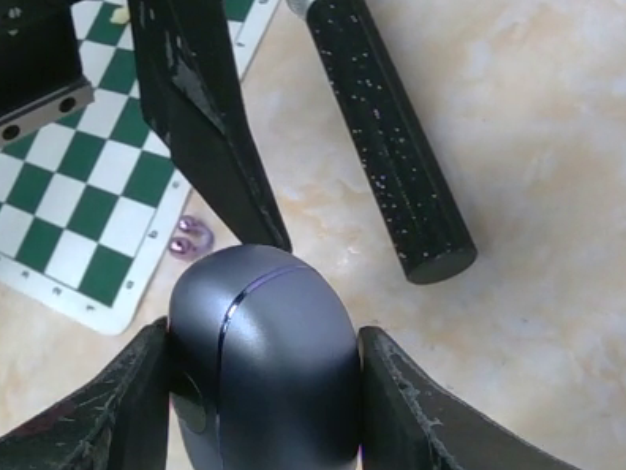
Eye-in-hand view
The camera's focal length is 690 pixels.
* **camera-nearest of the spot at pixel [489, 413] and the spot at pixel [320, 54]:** the spot at pixel [489, 413]
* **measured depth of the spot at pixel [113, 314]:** 454 millimetres
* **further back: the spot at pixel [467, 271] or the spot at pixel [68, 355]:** the spot at pixel [68, 355]
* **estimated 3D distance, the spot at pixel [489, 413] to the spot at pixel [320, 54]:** 231 millimetres
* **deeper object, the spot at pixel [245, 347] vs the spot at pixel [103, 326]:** the spot at pixel [103, 326]
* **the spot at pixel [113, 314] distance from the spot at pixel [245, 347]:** 356 millimetres
